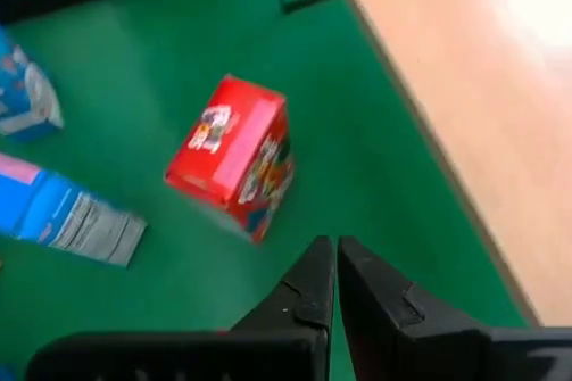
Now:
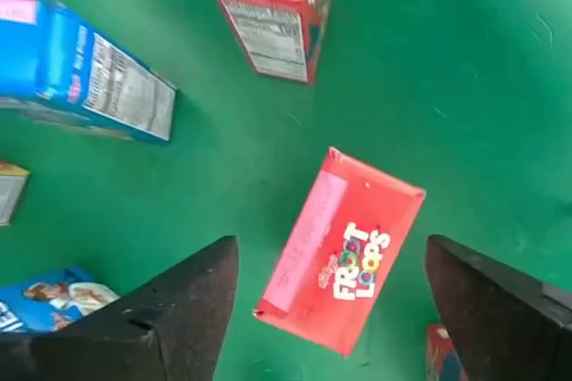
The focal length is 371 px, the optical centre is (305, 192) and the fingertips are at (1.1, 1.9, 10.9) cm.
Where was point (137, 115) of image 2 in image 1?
[98, 248]
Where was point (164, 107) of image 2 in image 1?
[129, 240]
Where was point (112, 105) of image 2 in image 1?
[75, 242]
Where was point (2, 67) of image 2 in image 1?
out of view
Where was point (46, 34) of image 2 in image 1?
[35, 194]
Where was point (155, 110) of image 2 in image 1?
[119, 243]
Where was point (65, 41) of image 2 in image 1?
[49, 200]
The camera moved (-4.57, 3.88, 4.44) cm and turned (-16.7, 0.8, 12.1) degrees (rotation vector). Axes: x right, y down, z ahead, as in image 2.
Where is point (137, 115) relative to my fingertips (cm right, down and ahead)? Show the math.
Match in image 1: (98, 248)
Lens distortion: small
With the camera's turn undone = (98, 248) rotated by (16.7, -0.8, -12.1) degrees = (100, 182)
Shift in y = 182 - 115 = 67 px
Pixels from centre = 182 - 192 = -10 px
Depth = (focal length · move down - pixels from centre · move ahead) / shift = (371 · 3.88 - (-10) · 4.44) / 67 = (1439.48 - (-44.4)) / 67 = 1483.88 / 67 = 22.1 cm
Right of the camera = (x - centre x) · depth / focal length = (137 - 305) · 22.1 / 371 = -10.0 cm
Down from the camera = (y - centre y) · depth / focal length = (115 - 192) · 22.1 / 371 = -4.6 cm
From the fingertips = (right, down, depth) - fingertips = (-10.0, -4.6, 22.1) - (1.1, 1.9, 10.9) = (-11.1, -6.5, 11.2) cm
Between the fingers? no
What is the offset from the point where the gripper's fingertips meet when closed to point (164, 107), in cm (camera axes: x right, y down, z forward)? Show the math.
Match in image 1: (129, 240)
Lens distortion: small
With the camera's turn undone = (129, 240) rotated by (16.7, -0.8, -12.1) degrees = (127, 168)
Shift in y = 168 - 107 = 61 px
Pixels from centre = 168 - 192 = -24 px
Depth = (focal length · move down - pixels from centre · move ahead) / shift = (371 · 3.88 - (-24) · 4.44) / 61 = (1439.48 - (-106.56)) / 61 = 1546.04 / 61 = 25.3 cm
Right of the camera = (x - centre x) · depth / focal length = (164 - 305) · 25.3 / 371 = -9.6 cm
Down from the camera = (y - centre y) · depth / focal length = (107 - 192) · 25.3 / 371 = -5.8 cm
From the fingertips = (right, down, depth) - fingertips = (-9.6, -5.8, 25.3) - (1.1, 1.9, 10.9) = (-10.7, -7.7, 14.4) cm
Between the fingers? no
